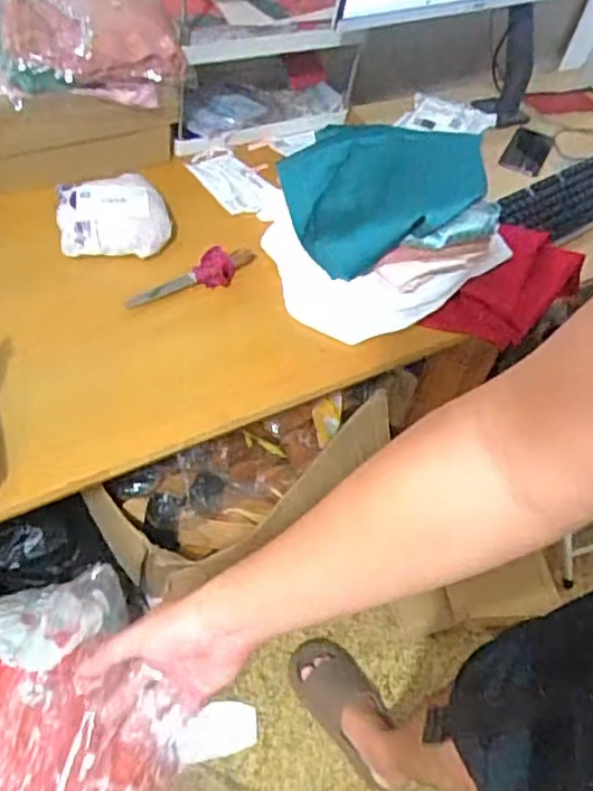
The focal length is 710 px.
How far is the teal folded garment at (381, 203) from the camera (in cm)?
103.1
